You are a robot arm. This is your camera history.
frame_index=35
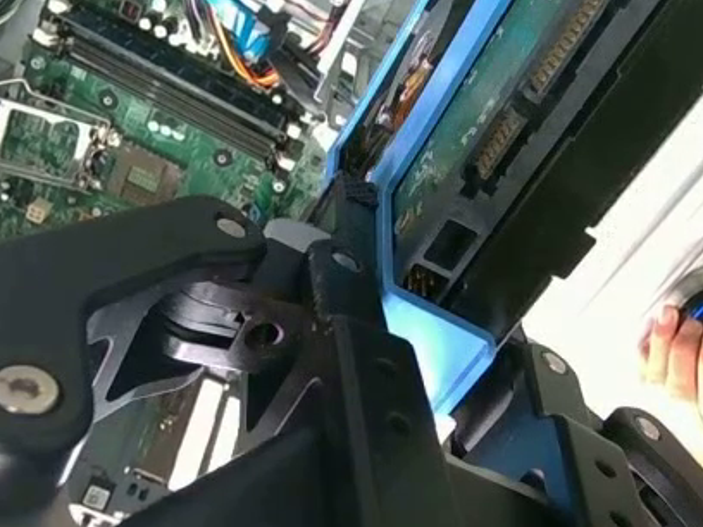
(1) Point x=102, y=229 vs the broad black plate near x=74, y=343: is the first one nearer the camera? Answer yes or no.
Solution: no
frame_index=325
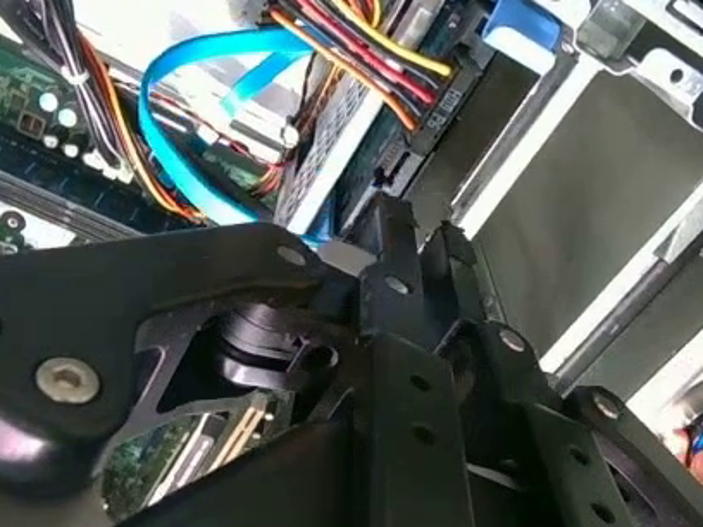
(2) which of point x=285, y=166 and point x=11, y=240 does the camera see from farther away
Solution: point x=11, y=240
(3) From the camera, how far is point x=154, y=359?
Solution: approx. 9.1 cm
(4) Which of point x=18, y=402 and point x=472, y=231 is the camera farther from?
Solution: point x=472, y=231
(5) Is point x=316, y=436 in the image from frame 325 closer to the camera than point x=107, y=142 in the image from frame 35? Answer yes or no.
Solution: yes
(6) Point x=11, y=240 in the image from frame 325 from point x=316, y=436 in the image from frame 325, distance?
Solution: approx. 30.7 cm
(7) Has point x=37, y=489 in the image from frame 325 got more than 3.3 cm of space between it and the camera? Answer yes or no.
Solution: yes
